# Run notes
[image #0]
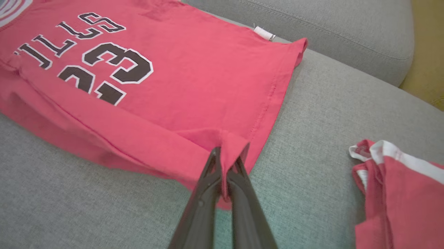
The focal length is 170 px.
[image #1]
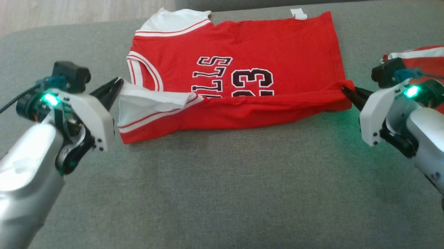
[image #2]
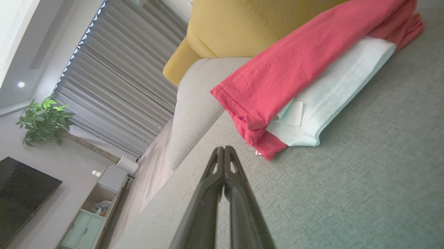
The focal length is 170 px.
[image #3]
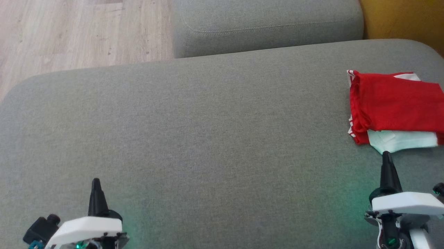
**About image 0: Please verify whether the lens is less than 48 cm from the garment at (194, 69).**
Yes.

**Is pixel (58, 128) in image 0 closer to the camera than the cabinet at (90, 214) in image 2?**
Yes.

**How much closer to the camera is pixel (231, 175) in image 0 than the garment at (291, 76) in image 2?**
10.6 cm.

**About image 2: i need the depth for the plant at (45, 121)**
261.4 cm.

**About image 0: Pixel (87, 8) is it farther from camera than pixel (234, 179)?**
Yes.

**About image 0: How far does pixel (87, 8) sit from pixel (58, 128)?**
19.4 cm.

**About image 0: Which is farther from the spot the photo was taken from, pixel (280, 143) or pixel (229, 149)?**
Pixel (280, 143).

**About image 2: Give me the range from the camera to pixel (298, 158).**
17.7 cm.

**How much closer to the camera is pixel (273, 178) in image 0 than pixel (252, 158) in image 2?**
7.5 cm.

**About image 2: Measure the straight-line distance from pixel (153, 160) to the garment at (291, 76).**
273.1 cm.

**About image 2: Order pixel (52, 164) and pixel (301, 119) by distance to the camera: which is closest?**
Pixel (301, 119).

